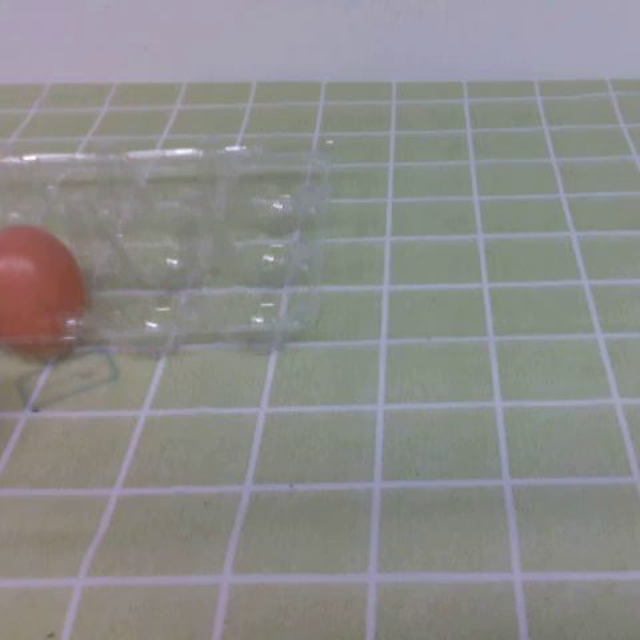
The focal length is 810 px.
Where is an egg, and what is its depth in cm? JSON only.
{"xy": [43, 287], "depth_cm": 33.7}
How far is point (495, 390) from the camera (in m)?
0.34
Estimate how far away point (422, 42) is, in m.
0.55
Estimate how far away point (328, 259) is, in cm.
41.3
